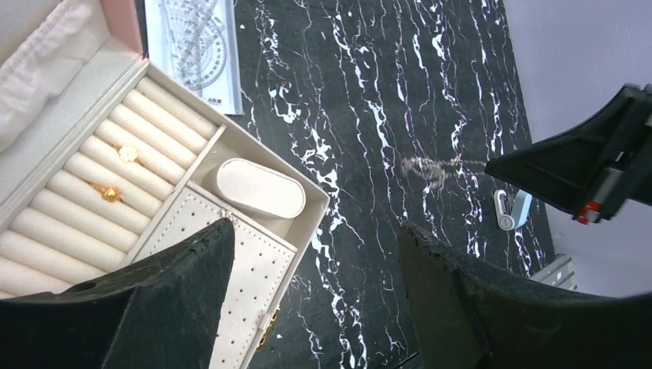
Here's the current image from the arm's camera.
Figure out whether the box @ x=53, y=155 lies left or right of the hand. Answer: left
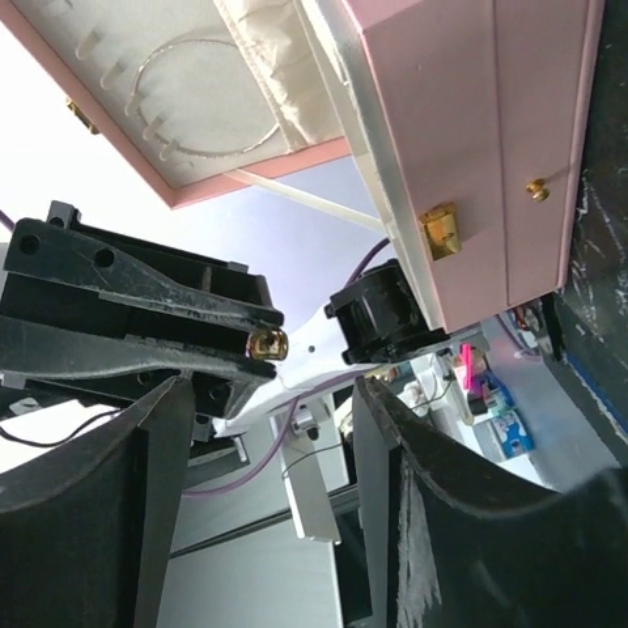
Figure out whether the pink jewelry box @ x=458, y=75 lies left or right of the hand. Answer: right
